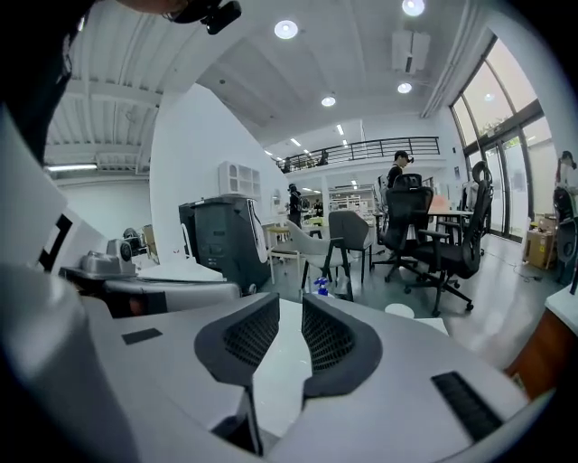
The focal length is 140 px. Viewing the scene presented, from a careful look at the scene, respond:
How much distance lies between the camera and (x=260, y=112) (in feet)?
16.304

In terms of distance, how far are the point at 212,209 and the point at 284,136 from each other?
270.99 inches

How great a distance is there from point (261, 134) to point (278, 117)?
1460mm

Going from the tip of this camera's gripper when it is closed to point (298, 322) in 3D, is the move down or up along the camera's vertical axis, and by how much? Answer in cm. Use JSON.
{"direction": "down", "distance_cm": 25.9}

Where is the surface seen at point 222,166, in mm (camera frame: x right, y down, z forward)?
(-1282, -1174, 2310)

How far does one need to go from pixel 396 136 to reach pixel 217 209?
6385 mm

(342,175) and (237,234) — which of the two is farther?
(342,175)

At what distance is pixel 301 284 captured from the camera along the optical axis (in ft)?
4.866

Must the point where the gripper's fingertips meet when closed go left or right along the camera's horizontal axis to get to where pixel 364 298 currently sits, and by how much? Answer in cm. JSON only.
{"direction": "right", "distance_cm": 69.0}

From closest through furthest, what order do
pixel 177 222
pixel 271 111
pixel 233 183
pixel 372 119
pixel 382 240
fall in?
pixel 177 222
pixel 382 240
pixel 233 183
pixel 372 119
pixel 271 111

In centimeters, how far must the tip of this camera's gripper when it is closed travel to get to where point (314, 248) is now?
88.9

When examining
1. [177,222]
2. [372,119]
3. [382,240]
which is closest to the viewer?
[177,222]

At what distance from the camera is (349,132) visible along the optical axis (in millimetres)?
5626

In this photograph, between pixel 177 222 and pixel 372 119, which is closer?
pixel 177 222

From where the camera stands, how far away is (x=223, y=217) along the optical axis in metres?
1.142

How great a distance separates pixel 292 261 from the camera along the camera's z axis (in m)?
2.180

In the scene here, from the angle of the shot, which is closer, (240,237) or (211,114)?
(240,237)

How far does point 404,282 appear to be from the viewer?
1.175 meters

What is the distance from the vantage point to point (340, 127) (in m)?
5.481

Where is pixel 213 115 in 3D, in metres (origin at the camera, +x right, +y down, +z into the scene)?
(-1.567, -2.317, 2.098)

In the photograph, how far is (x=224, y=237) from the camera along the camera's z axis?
3.762 feet

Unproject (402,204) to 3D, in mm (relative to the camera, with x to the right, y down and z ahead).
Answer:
(1072, -230, 1089)

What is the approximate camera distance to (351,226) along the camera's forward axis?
1.248m

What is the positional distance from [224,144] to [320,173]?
13.390ft

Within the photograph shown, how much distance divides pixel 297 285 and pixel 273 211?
2.752 metres

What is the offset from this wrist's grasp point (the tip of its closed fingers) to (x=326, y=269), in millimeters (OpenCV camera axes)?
(269, 239, 851)

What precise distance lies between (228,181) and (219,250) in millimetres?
1647
